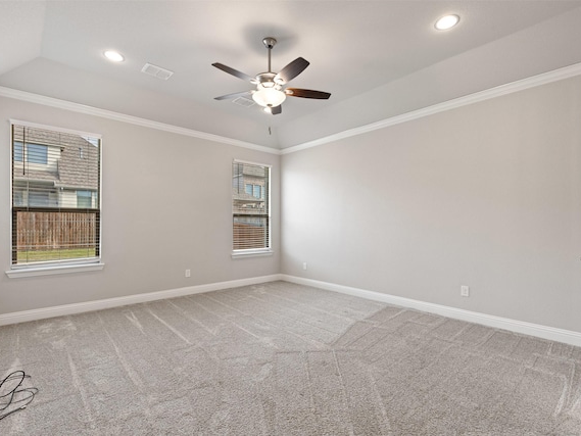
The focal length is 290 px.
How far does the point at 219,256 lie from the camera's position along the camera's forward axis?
17.8 ft

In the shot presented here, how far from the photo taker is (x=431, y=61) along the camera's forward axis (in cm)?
342

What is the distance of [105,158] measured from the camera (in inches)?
169

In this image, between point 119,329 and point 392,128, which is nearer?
point 119,329

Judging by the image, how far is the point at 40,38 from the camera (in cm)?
303

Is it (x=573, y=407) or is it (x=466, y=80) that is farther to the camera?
(x=466, y=80)

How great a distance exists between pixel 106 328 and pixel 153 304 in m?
0.97

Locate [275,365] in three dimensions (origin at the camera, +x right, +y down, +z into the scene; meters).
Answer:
(-0.13, 1.28, 2.56)

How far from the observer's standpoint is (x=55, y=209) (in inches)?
157

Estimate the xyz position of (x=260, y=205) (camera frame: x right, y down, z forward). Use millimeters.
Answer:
(-618, -258, 6188)

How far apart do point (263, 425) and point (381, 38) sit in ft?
11.6

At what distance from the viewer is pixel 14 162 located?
3.70m

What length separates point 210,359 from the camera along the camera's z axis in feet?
8.75

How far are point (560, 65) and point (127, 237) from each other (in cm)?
576

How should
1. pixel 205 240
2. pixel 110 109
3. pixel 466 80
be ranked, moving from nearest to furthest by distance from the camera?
pixel 466 80 → pixel 110 109 → pixel 205 240

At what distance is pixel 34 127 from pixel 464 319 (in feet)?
19.5

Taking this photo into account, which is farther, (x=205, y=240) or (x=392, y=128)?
(x=205, y=240)

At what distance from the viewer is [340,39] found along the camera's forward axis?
303 centimetres

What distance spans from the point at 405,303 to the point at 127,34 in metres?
4.71

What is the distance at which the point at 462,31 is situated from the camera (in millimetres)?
2851

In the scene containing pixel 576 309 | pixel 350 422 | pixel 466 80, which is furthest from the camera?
pixel 466 80

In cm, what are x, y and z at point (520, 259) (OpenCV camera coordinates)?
(261, 48, 327)

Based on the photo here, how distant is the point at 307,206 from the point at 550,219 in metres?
3.65
